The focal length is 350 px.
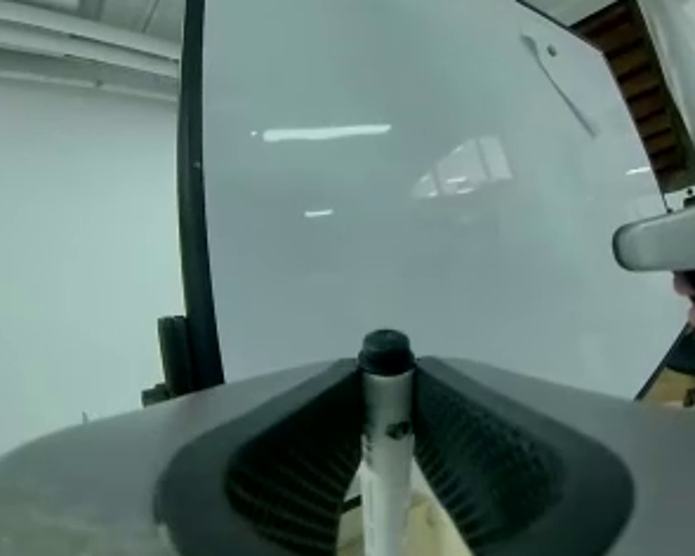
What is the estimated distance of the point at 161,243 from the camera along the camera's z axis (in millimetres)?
1822

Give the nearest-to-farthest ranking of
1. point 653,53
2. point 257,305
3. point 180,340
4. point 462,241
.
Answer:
point 180,340
point 257,305
point 462,241
point 653,53

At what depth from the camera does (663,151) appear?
2495 millimetres

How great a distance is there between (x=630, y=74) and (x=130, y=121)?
360.0cm

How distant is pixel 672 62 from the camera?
1792mm

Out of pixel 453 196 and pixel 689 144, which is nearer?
pixel 453 196

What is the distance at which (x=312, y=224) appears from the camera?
0.311m

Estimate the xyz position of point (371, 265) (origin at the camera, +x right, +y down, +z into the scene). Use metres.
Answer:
(0.022, -0.012, 0.336)

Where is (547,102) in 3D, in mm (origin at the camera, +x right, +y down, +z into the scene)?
(381, -313, 552)

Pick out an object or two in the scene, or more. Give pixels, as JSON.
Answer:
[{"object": "white marker", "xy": [382, 488]}]

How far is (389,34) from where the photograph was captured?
0.385 meters

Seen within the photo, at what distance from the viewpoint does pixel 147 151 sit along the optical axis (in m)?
1.756

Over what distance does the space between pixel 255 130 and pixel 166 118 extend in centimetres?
195.3

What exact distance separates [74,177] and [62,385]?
104.0 cm

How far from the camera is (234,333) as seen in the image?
269 millimetres

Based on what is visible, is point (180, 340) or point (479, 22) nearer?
point (180, 340)

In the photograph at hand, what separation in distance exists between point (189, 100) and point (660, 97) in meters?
3.521

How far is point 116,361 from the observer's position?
1697 mm
